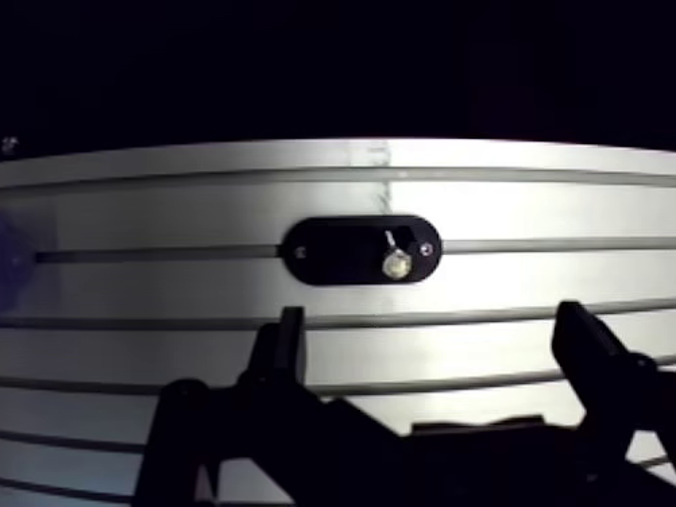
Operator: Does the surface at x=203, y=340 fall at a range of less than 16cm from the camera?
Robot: No
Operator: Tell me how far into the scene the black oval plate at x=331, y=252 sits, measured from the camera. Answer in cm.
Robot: 33.6
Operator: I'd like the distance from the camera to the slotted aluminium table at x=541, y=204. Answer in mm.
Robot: 348
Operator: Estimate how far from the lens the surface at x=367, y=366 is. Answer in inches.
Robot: 14.0
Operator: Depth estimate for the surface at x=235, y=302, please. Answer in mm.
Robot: 348
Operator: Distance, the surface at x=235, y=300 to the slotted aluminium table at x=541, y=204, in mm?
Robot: 225
